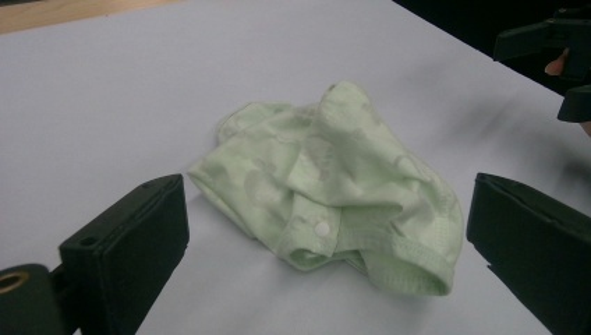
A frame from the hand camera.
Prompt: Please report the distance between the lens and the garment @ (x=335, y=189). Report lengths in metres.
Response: approximately 0.187 metres

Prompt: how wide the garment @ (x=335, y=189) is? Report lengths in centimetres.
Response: approximately 9.8 centimetres

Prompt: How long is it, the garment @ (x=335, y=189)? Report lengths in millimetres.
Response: approximately 196 millimetres

